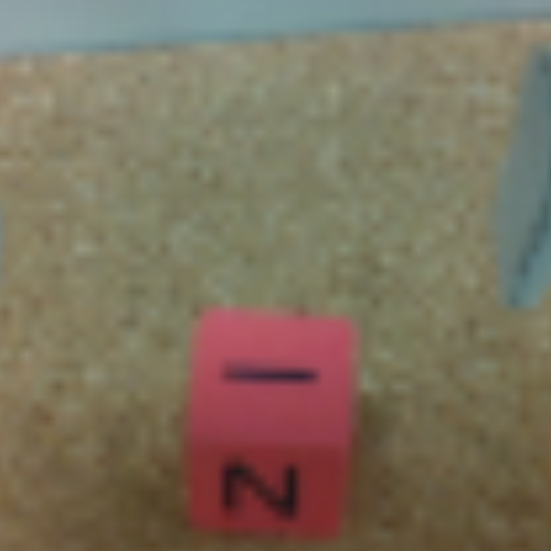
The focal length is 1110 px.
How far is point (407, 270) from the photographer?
30.7 centimetres

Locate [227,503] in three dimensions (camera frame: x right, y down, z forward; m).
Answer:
(-0.010, 0.049, 0.242)

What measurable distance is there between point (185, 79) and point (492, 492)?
0.559ft

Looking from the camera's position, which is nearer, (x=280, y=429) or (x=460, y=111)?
(x=280, y=429)

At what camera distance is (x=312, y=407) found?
23.1cm

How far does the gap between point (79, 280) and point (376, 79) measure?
12.5 cm

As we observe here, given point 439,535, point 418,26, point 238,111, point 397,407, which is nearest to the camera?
point 439,535

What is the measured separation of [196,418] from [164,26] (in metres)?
0.19

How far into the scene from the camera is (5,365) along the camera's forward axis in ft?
0.92

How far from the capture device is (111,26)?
1.234 feet

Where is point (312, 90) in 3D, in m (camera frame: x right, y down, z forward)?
(0.012, -0.060, 0.358)

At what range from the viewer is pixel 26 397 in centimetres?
27.4

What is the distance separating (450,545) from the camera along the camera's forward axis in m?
0.25

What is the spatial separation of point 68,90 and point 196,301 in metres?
0.10

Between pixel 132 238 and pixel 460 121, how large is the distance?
0.11 meters

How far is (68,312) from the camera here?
293 mm

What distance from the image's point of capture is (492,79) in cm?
36.5

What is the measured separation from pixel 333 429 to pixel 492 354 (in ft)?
0.25

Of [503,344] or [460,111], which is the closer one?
[503,344]

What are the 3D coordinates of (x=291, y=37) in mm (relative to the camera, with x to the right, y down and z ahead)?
(5, -81, 377)

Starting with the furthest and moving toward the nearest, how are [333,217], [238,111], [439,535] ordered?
[238,111]
[333,217]
[439,535]

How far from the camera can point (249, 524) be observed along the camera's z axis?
0.810ft

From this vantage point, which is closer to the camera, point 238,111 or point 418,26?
point 238,111
